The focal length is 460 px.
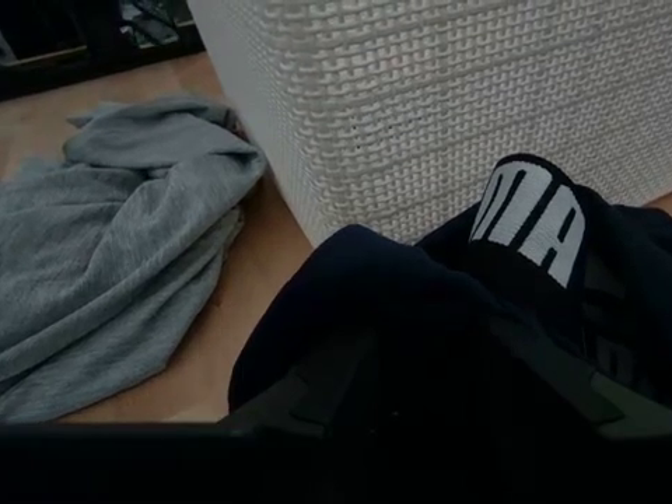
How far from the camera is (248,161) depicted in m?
0.325

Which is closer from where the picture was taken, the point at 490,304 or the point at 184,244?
the point at 490,304

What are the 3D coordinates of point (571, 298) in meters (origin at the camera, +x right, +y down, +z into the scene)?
(0.062, 0.012, 0.114)

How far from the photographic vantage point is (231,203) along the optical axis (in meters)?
0.296

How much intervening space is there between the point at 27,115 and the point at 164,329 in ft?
1.455

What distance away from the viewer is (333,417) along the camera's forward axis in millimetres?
62

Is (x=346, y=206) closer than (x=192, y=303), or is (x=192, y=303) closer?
(x=346, y=206)

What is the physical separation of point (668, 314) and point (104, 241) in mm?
257

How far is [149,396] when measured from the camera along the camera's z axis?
23.2 cm

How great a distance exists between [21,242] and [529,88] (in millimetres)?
251

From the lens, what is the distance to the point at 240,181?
0.999 feet

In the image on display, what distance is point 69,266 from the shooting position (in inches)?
9.54

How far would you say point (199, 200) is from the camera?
281 millimetres

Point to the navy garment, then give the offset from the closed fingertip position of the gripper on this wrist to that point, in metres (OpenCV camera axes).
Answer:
(419, 315), offset (-0.004, -0.006, -0.015)

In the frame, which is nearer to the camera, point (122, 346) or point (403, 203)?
point (403, 203)

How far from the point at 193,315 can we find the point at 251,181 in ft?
0.326

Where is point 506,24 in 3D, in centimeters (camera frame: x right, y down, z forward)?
(5.9, -7.9, 15.2)

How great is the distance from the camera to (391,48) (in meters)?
0.144
